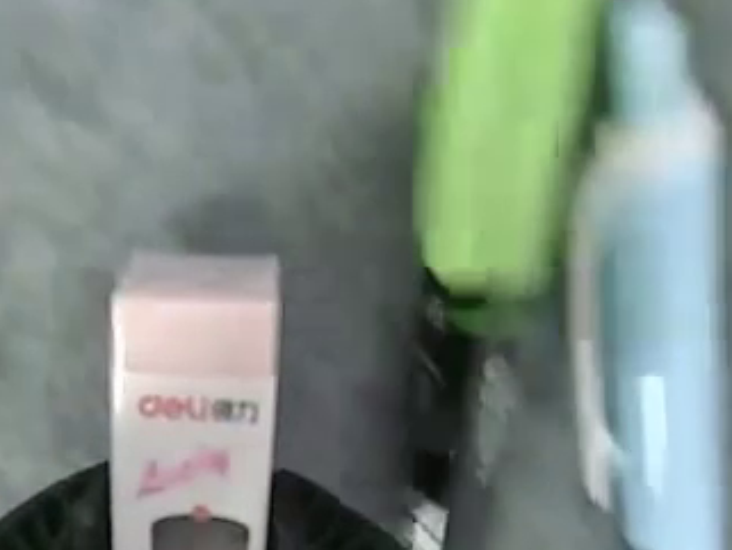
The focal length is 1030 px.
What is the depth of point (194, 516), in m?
0.113
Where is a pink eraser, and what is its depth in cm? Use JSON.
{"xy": [190, 523], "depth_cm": 11.3}
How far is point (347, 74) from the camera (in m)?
0.111
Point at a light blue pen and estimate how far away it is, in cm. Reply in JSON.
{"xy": [653, 386], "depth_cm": 11.8}
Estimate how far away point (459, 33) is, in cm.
10.4
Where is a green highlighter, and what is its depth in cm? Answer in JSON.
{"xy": [516, 67], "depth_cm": 10.3}
